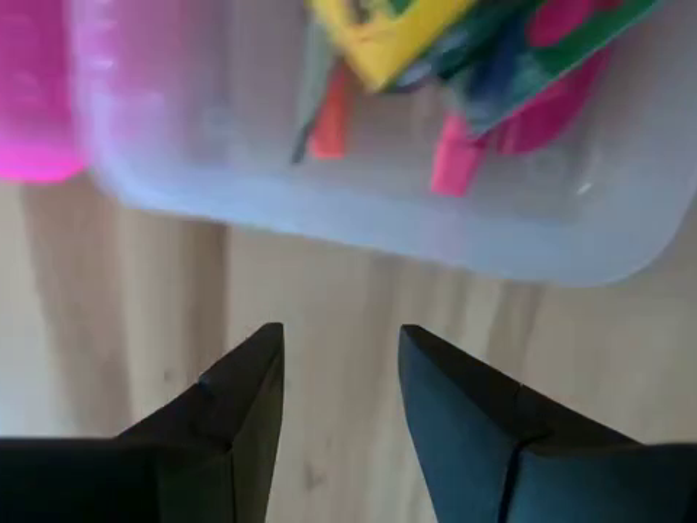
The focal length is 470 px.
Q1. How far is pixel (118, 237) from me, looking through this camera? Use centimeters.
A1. about 17.0 centimeters

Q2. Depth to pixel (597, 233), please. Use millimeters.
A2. about 133 millimeters

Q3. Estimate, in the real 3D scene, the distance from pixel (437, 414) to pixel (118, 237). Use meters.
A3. about 0.139 meters

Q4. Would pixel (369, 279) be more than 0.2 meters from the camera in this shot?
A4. no

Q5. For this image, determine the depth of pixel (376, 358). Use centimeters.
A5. about 16.3 centimeters

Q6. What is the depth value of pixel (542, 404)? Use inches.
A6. about 2.8 inches

